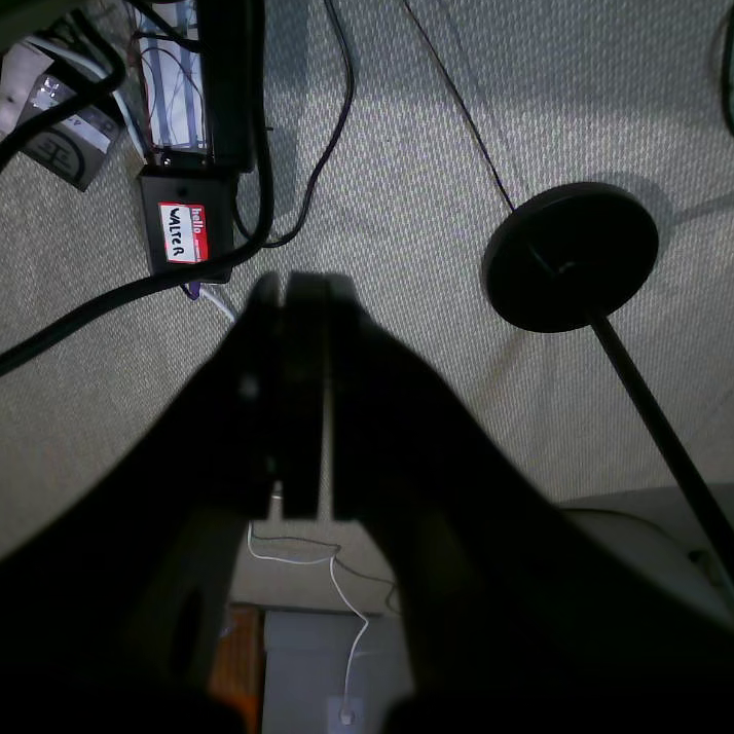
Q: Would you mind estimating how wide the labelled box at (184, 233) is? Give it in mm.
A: 86 mm
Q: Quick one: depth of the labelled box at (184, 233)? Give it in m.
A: 0.566 m
